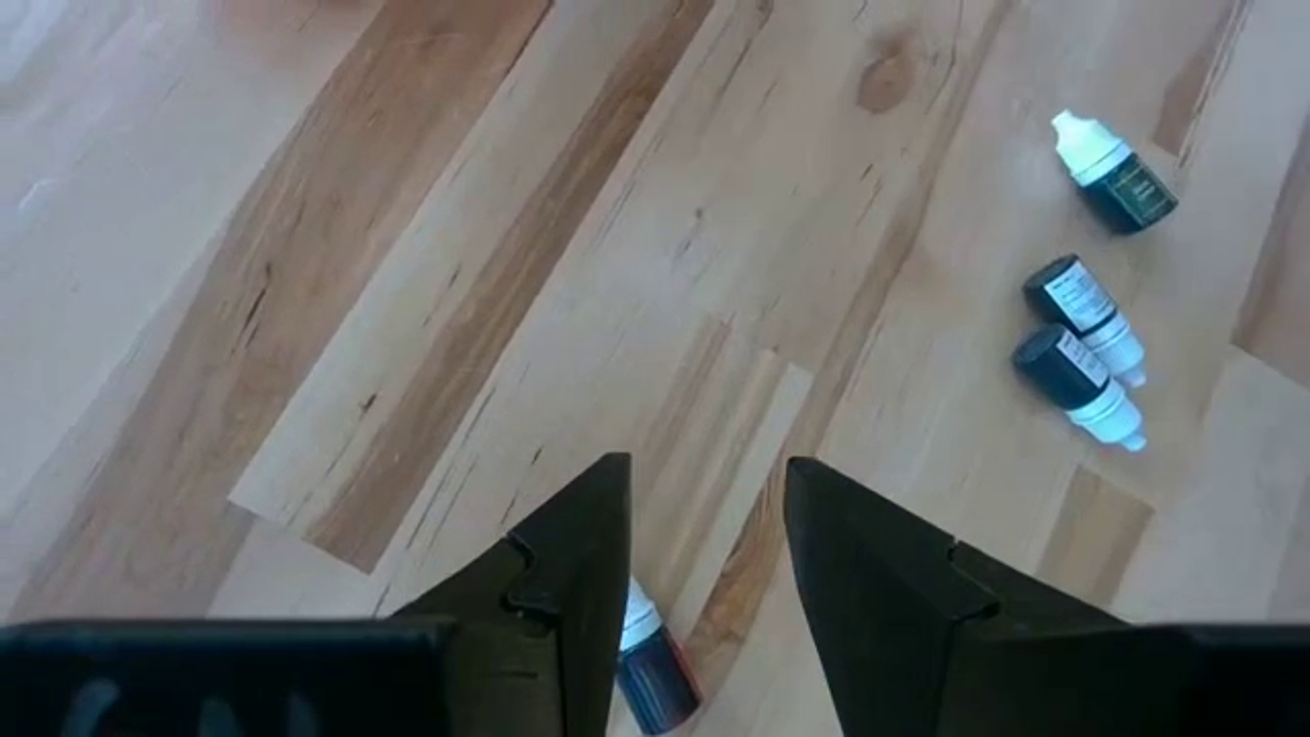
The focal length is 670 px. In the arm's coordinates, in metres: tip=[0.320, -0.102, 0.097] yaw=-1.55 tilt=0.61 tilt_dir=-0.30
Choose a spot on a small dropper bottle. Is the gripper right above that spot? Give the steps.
Small dropper bottle: at (1057, 365)
Where the gripper would land: (628, 508)
Offset right in the picture ≈ 0.134 m
Offset up in the picture ≈ 0.044 m
Picture right, in the arm's axes = (cos(yaw), sin(yaw)) = (cos(-1.55), sin(-1.55)) = (0.021, -1.000)
Picture up, in the arm's axes = (-sin(yaw), cos(yaw)) = (1.000, 0.021)
Move = offset right × picture right + offset up × picture up = 0.134 × (0.021, -1.000) + 0.044 × (1.000, 0.021) = (0.047, -0.133) m
Goal = tip + move = (0.320, -0.102) + (0.047, -0.133) = (0.367, -0.235) m
Length of the move = √(0.047² + (-0.133)²) = 0.141 m
Lined up (within 0.02 m)? 0.141 ≥ 0.02, so no
